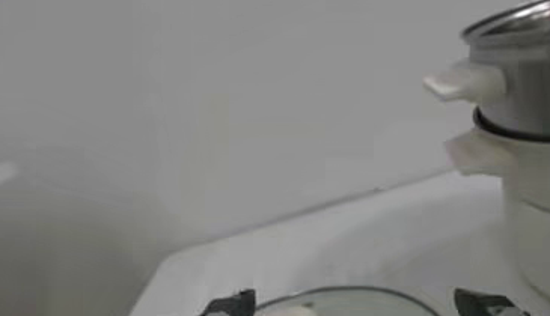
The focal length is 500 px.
[request] If you measured straight from the point at [299, 161] to the point at [332, 179] with a ruler, what would you get (cm)?
[reply] approximately 5.7 centimetres
[request] i need the depth for the point at [413, 145]
Give it in cm.
[reply] approximately 71.8 centimetres
[request] Less than 100 centimetres from the camera: is that where the point at [332, 179] is?
[reply] yes
